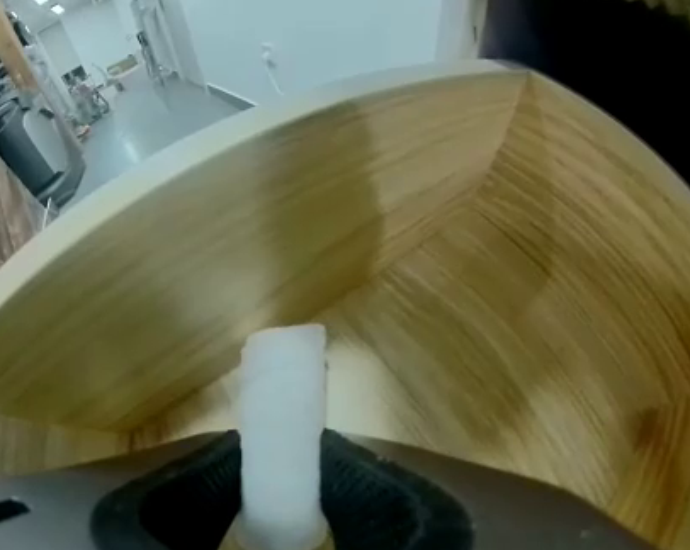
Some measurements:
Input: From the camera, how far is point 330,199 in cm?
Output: 8
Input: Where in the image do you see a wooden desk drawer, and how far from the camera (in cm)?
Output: 247,245, 7 centimeters
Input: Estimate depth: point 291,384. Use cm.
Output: 9
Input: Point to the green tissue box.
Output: No green tissue box in this image
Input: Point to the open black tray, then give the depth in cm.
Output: Open black tray not found
